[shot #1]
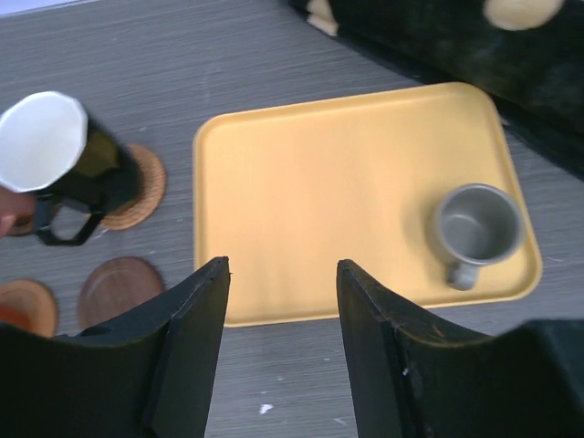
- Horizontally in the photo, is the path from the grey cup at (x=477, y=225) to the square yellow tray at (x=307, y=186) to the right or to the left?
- left
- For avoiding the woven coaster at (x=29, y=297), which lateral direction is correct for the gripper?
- right
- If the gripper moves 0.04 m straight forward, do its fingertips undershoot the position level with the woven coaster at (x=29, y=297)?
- yes
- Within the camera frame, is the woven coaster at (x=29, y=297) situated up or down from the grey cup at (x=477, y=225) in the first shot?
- down
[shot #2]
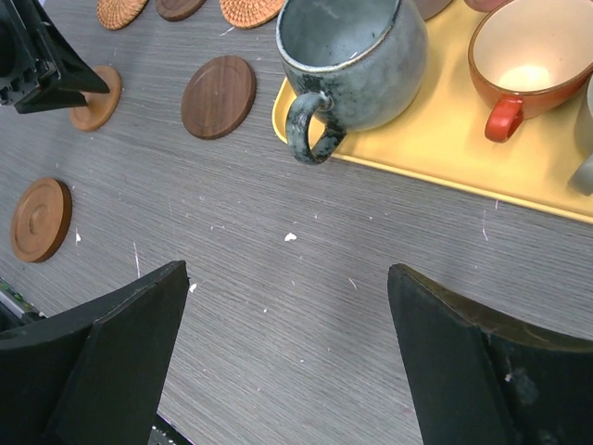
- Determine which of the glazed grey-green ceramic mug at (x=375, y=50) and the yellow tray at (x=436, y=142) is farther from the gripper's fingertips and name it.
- the yellow tray
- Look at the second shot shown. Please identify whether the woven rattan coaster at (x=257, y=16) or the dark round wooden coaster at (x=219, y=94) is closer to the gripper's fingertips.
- the dark round wooden coaster
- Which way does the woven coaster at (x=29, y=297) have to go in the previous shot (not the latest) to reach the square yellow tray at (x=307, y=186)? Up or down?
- up
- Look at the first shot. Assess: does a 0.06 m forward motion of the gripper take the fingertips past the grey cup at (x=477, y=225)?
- no
